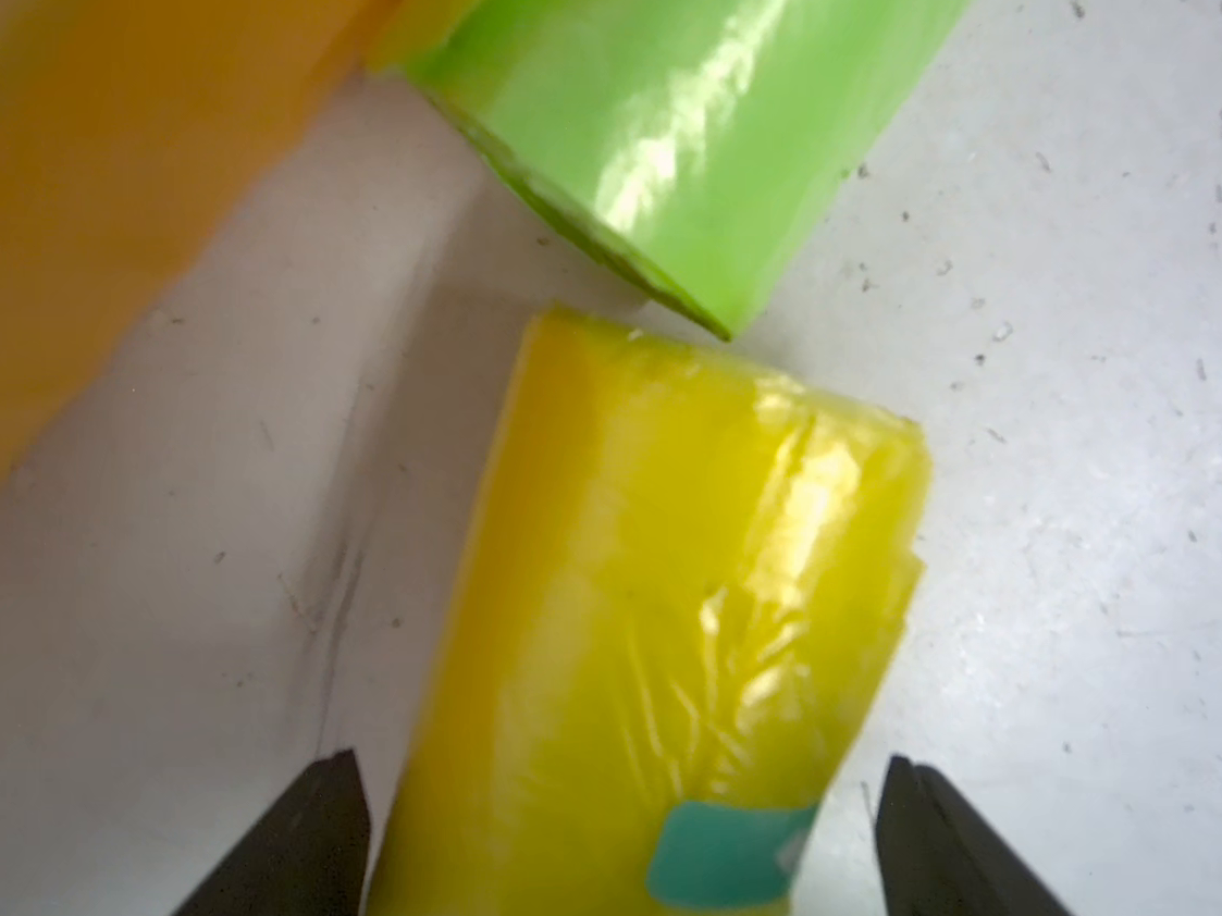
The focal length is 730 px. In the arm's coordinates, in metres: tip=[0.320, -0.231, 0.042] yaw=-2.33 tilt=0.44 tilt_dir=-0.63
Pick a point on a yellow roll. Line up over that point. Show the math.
Yellow roll: at (686, 580)
Where the gripper would land: (656, 806)
Error right in the picture ≈ 0.004 m
Error up in the picture ≈ 0.035 m
Picture right, in the arm's axes = (cos(yaw), sin(yaw)) = (cos(-2.33), sin(-2.33)) = (-0.688, -0.725)
Picture up, in the arm's axes = (-sin(yaw), cos(yaw)) = (0.725, -0.688)
Move = error right * picture right + error up * picture up = 0.004 * (-0.688, -0.725) + 0.035 * (0.725, -0.688) = (0.023, -0.027) m
Target = tip + move = (0.320, -0.231) + (0.023, -0.027) = (0.343, -0.258) m
Distance to move = sqrt(0.023^2 + (-0.027)^2) = 0.035 m
Lined up already (within 0.02 m)? 0.035 >= 0.02, so no
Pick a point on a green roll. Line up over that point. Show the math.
Green roll: at (679, 17)
Where the gripper would land: (656, 806)
Error right in the picture ≈ 0.003 m
Error up in the picture ≈ 0.084 m
Picture right, in the arm's axes = (cos(yaw), sin(yaw)) = (cos(-2.33), sin(-2.33)) = (-0.688, -0.725)
Picture up, in the arm's axes = (-sin(yaw), cos(yaw)) = (0.725, -0.688)
Move = error right * picture right + error up * picture up = 0.003 * (-0.688, -0.725) + 0.084 * (0.725, -0.688) = (0.059, -0.060) m
Target = tip + move = (0.320, -0.231) + (0.059, -0.060) = (0.379, -0.291) m
Distance to move = sqrt(0.059^2 + (-0.060)^2) = 0.084 m
Lined up already (within 0.02 m)? 0.084 >= 0.02, so no
